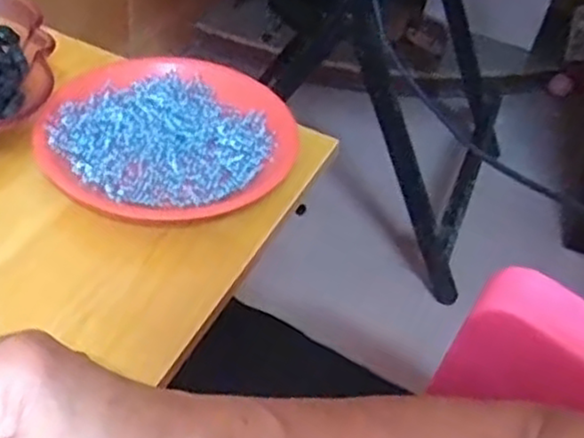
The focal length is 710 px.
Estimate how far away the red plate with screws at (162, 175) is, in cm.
55.6
